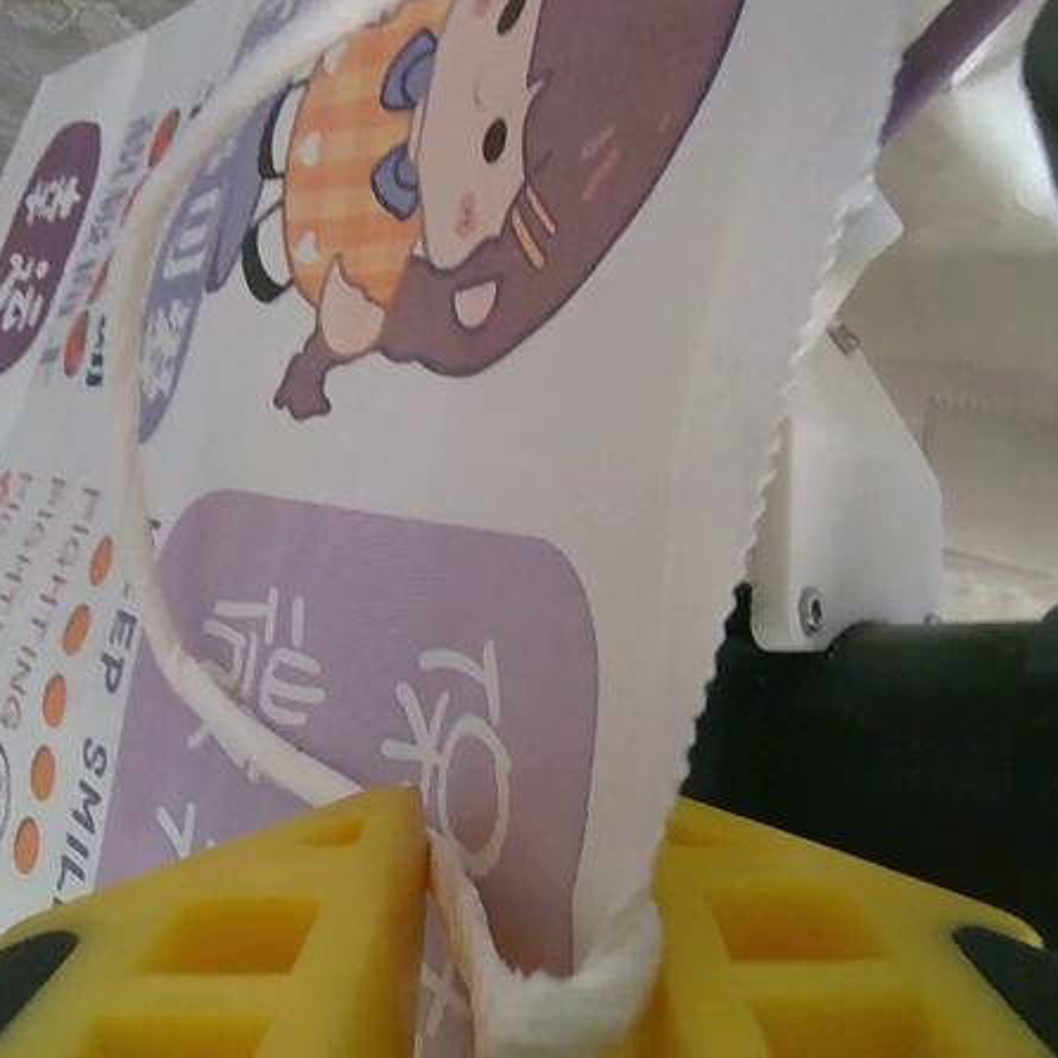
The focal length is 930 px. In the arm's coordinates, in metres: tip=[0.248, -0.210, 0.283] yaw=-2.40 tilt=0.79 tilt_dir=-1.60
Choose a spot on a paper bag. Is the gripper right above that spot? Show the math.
Paper bag: pixel (475, 316)
Spot straight below the gripper: (49, 652)
Gap right in the picture ≈ -0.002 m
Gap up in the picture ≈ 0.054 m
Picture right, in the arm's axes = (cos(yaw), sin(yaw)) = (cos(-2.40), sin(-2.40)) = (-0.737, -0.675)
Picture up, in the arm's axes = (-sin(yaw), cos(yaw)) = (0.675, -0.737)
Move = gap right × picture right + gap up × picture up = -0.002 × (-0.737, -0.675) + 0.054 × (0.675, -0.737) = (0.038, -0.038) m
Goal = tip + move = (0.248, -0.210) + (0.038, -0.038) = (0.286, -0.248) m
Distance to move = √(0.038² + (-0.038)²) = 0.054 m
Lined up (within 0.02 m)? 0.054 ≥ 0.02, so no
